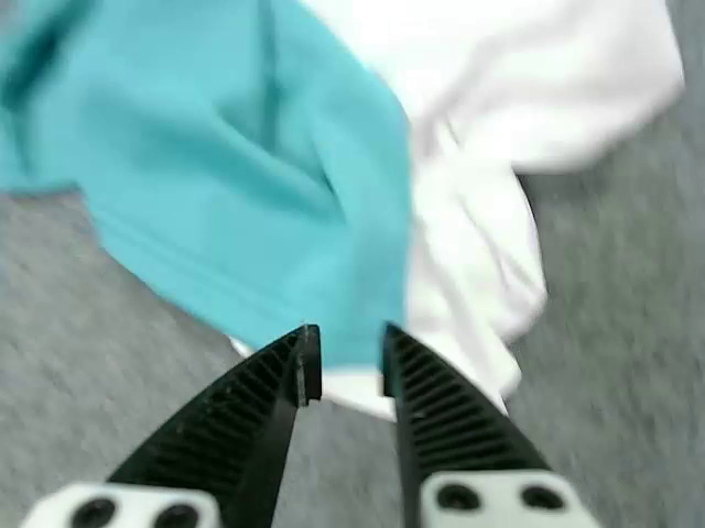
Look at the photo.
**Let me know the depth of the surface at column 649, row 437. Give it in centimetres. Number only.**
23.3

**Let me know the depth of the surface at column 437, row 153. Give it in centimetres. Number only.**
21.8

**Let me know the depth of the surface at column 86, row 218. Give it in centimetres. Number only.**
22.4

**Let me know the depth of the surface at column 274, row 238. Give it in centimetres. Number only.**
21.8

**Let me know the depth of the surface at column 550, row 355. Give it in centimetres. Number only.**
23.0

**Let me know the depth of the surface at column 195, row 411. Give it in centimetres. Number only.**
9.6

